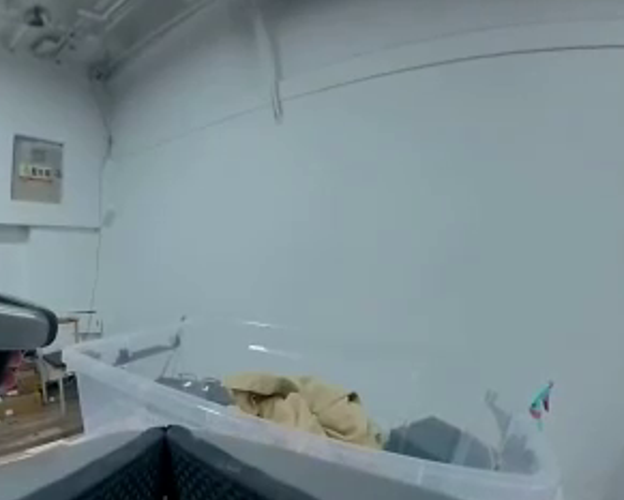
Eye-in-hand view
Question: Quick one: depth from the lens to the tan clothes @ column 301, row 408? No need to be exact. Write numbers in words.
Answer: fifty centimetres

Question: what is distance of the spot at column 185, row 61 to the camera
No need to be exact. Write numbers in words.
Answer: two hundred twenty centimetres

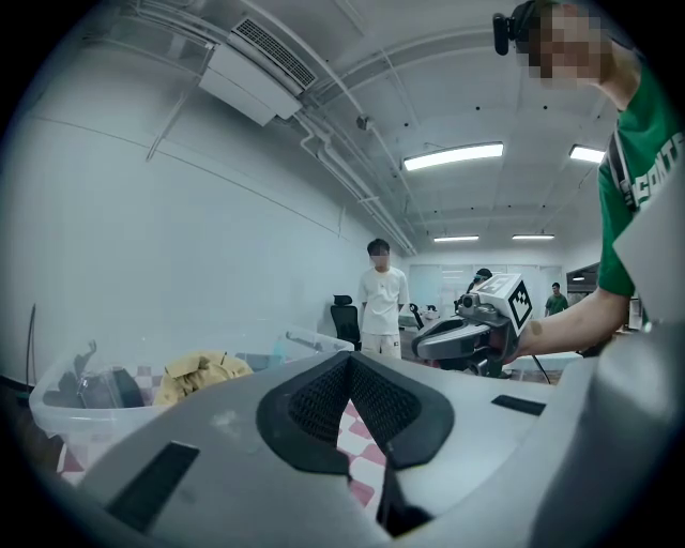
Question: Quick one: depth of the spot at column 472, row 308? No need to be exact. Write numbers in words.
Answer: twenty-two centimetres

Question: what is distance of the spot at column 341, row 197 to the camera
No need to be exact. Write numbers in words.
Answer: two hundred eighty centimetres

